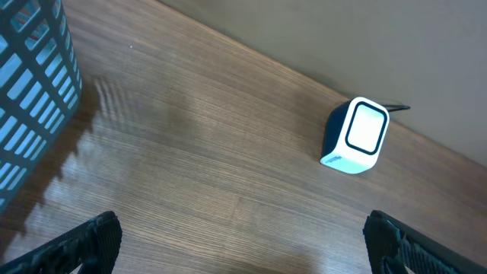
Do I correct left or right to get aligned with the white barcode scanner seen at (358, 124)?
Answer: right
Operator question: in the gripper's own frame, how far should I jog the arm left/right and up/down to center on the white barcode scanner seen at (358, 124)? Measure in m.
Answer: 0.198 metres right, 0.095 metres down
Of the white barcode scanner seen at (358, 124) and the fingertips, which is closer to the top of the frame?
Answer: the white barcode scanner seen at (358, 124)
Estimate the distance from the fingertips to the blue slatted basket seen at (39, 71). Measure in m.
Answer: roughly 0.240 metres
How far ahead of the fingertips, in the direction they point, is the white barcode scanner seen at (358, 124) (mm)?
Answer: roughly 323 millimetres
